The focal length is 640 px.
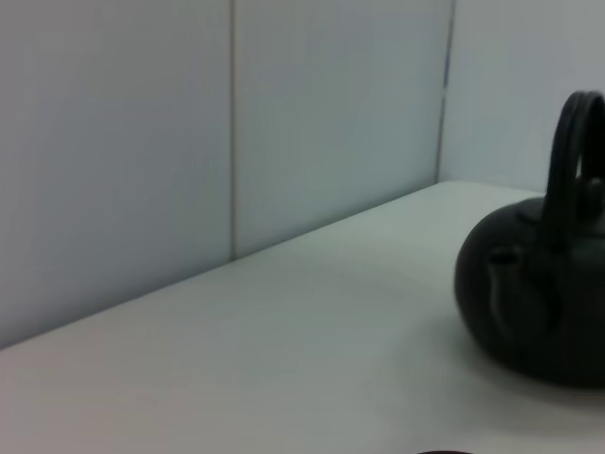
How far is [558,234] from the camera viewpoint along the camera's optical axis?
33.6cm

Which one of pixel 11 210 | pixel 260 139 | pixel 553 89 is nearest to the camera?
pixel 11 210

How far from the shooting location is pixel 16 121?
0.376 metres

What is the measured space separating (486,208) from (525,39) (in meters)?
0.211

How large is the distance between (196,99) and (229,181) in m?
0.077

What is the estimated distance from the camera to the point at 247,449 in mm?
304

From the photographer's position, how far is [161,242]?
482 mm

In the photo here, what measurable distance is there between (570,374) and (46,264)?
0.315 meters

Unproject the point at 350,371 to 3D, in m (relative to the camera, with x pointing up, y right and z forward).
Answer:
(-0.083, 0.028, 0.373)

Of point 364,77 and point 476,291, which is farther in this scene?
point 364,77

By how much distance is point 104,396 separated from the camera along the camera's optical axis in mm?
347

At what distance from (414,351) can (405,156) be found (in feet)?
1.332

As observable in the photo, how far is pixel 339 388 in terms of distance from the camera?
1.171 ft

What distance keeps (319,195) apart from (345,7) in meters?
0.180

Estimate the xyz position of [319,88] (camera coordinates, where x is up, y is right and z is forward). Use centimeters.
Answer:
(13.0, 1.6, 60.1)

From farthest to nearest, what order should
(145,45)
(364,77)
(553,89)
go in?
(553,89)
(364,77)
(145,45)

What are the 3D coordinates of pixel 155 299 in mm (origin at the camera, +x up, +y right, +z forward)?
(-53, -107, 469)

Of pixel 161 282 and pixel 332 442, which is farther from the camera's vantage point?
pixel 161 282

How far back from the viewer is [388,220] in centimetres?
67.8

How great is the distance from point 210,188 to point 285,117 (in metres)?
0.106

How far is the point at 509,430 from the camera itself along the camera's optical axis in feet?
1.055

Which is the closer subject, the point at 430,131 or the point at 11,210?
the point at 11,210

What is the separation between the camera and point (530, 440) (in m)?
0.314
